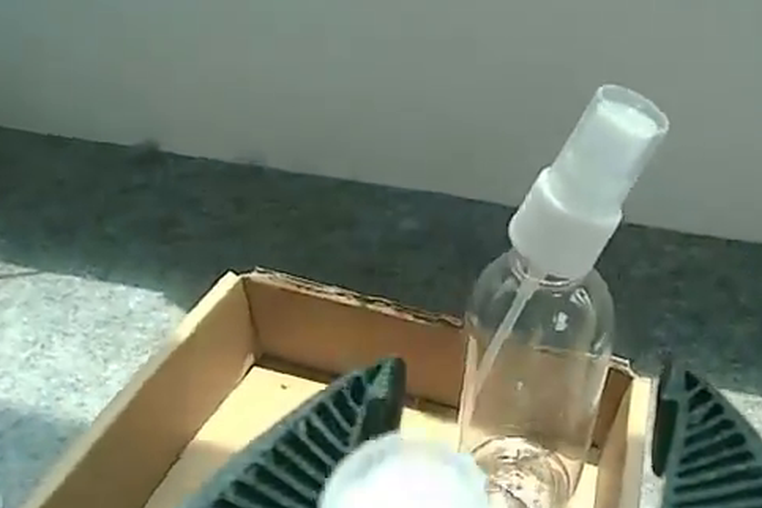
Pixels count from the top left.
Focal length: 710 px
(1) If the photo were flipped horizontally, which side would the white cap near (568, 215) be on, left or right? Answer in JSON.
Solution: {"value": "left"}
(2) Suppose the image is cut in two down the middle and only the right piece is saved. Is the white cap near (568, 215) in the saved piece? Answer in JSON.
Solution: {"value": "yes"}
